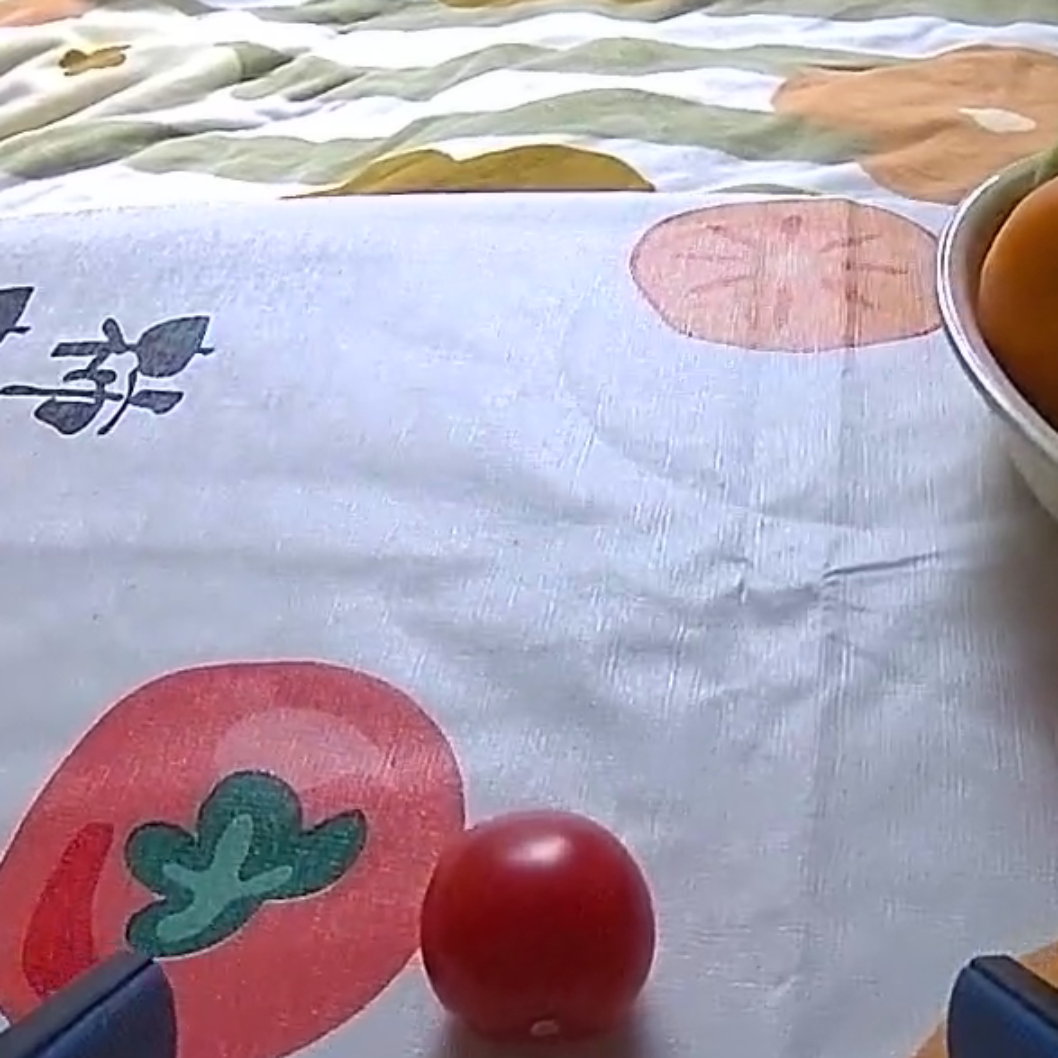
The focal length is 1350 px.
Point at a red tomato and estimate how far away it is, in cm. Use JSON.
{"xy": [538, 909], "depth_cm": 16.9}
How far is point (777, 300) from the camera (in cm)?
31.4
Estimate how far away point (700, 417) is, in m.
0.28
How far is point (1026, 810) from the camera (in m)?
0.20
